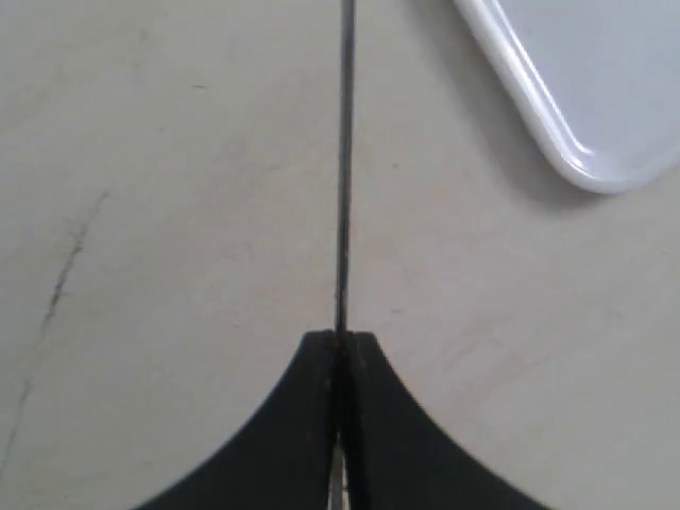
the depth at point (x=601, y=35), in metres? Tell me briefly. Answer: In camera coordinates, point (x=601, y=35) has a depth of 0.230 metres.
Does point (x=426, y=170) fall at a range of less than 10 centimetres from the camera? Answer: No
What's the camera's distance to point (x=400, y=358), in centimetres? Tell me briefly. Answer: Point (x=400, y=358) sits 23.6 centimetres from the camera.
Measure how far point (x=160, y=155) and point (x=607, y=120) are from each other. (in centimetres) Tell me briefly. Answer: The distance separating point (x=160, y=155) and point (x=607, y=120) is roughly 19.5 centimetres.
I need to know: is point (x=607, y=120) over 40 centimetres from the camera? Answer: No
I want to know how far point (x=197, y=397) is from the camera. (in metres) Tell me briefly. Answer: From the lens, point (x=197, y=397) is about 0.233 metres away.
